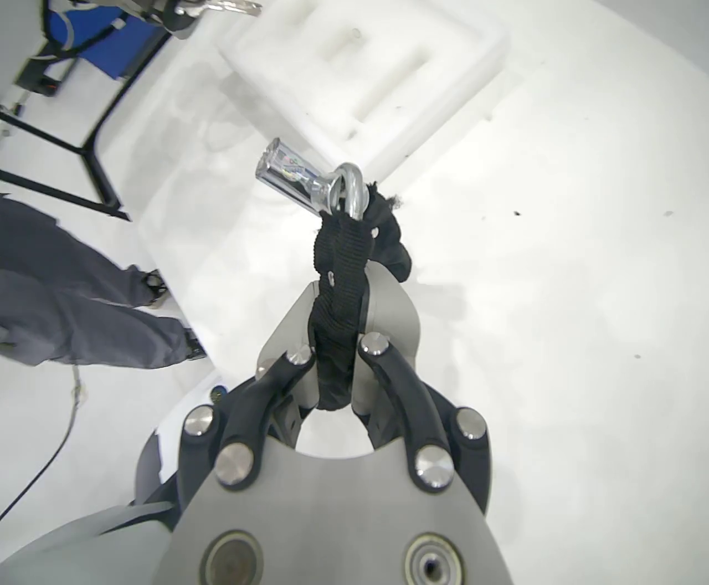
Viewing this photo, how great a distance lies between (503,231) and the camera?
0.24 m

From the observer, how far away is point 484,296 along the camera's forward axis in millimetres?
242

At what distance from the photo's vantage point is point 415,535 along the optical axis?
0.05 m

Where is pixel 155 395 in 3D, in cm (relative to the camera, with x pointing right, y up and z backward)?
(-90.9, -55.2, -125.3)

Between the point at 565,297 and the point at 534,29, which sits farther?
the point at 534,29

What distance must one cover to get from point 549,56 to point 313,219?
0.974 ft

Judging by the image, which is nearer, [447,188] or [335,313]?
[335,313]

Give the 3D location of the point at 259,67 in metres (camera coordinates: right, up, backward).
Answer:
(-0.103, 0.262, -0.313)

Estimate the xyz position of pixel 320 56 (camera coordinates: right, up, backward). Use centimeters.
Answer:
(-2.6, 25.7, -29.3)

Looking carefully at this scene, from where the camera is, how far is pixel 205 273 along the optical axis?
353 millimetres

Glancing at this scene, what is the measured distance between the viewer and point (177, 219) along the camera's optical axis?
0.38 m

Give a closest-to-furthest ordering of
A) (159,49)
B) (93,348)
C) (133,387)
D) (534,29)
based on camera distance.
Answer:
(534,29) → (159,49) → (93,348) → (133,387)

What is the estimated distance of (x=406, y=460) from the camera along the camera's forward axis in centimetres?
6.0

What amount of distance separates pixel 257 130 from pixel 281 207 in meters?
0.12

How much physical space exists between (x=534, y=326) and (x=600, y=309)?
5.5 centimetres

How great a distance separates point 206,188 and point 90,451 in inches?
76.54

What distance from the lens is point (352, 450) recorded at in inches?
10.43

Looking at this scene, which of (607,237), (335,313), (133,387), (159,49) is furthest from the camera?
(133,387)

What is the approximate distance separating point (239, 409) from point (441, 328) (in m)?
0.22

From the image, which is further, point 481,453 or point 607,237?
point 607,237

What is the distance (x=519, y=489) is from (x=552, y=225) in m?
0.24

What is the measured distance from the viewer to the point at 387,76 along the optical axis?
263 mm

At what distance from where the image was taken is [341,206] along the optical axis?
0.318ft
